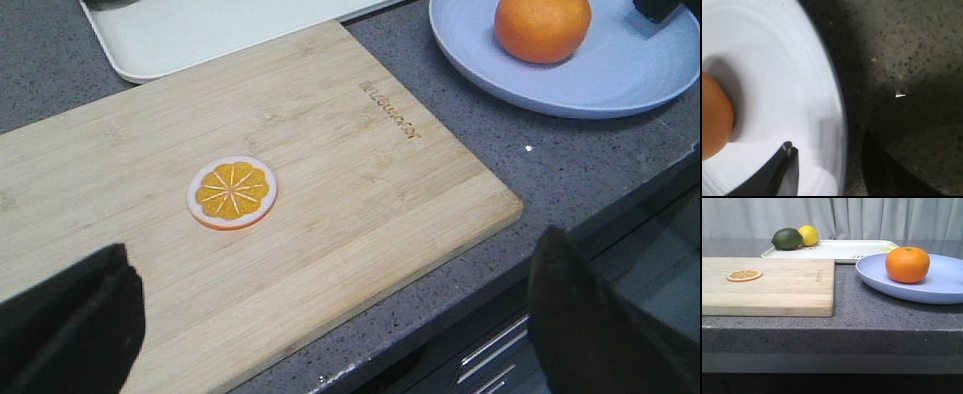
What's the range from the camera to the orange seen at (705, 116)? [centimeters] -> The estimated depth of the orange seen at (705, 116) from the camera is 14.4 centimeters.
Lateral shift needed to align the end effector with the orange seen at (705, 116)? [centimeters] -> To line the gripper up with the orange seen at (705, 116), it needs to move 8.4 centimeters left.
